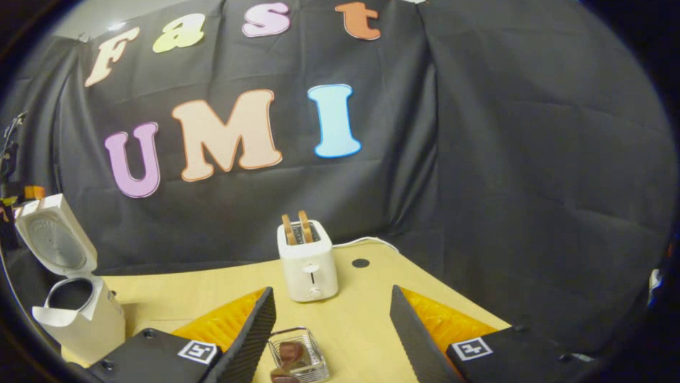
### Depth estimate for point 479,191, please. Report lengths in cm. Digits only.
77.4

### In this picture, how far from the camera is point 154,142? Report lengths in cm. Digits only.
62.0

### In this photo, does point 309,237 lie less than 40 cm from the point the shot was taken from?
Nope.

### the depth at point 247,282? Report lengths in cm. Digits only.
61.2

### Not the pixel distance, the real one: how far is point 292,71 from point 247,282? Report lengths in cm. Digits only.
84.4

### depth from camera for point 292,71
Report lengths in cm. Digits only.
75.2

